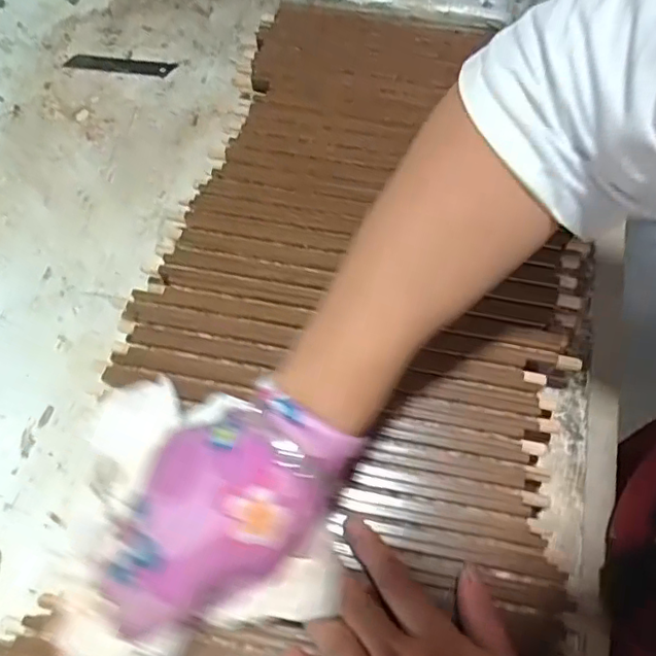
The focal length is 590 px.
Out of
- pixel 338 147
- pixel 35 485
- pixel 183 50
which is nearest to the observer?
pixel 35 485

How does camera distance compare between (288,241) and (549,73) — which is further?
(288,241)

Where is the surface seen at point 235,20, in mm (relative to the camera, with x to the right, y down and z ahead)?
(-89, -298, 586)

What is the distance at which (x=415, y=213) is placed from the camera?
28.2cm

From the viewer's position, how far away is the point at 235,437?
284mm

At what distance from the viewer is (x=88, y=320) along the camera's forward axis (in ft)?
1.454

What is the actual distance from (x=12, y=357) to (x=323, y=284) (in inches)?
9.19

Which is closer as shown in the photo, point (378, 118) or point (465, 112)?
point (465, 112)

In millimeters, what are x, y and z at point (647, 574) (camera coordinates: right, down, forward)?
(171, 132, 304)

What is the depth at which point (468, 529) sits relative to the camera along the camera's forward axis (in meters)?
0.324

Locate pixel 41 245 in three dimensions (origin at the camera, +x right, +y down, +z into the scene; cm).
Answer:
(-22.5, -6.4, 47.6)

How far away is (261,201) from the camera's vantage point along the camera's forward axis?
429 mm

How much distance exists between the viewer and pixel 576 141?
9.68 inches

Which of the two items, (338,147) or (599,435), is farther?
(338,147)

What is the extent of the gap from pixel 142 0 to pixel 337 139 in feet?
1.004

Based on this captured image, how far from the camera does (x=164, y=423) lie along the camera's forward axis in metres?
0.334

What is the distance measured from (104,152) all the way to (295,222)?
0.207 metres

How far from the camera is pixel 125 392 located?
34.2cm

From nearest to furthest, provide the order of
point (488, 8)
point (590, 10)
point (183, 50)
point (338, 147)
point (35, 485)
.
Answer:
point (590, 10), point (35, 485), point (338, 147), point (488, 8), point (183, 50)

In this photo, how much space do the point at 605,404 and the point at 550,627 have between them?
0.544 ft

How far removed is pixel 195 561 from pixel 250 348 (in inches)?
5.87

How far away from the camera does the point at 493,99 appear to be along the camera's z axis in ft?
0.842

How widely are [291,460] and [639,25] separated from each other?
22.4 cm
